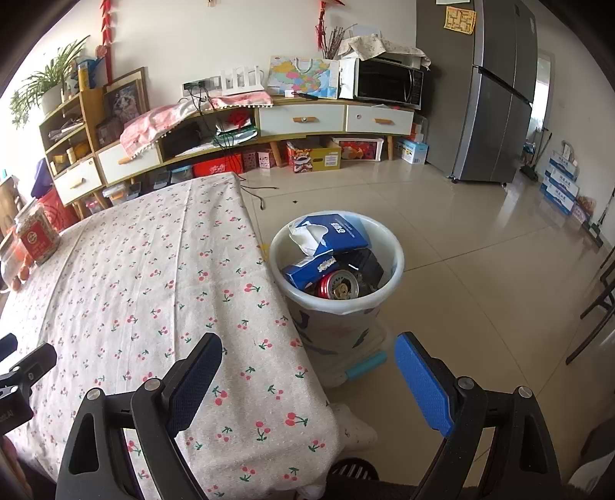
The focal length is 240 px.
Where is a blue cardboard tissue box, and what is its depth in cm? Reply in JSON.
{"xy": [319, 235], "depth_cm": 28.0}
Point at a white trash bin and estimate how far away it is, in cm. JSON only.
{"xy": [344, 340], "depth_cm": 37.0}
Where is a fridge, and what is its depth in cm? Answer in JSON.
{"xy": [466, 148], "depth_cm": 105.0}
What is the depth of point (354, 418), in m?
0.28
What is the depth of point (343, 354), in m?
0.40
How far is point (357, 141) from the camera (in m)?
1.27
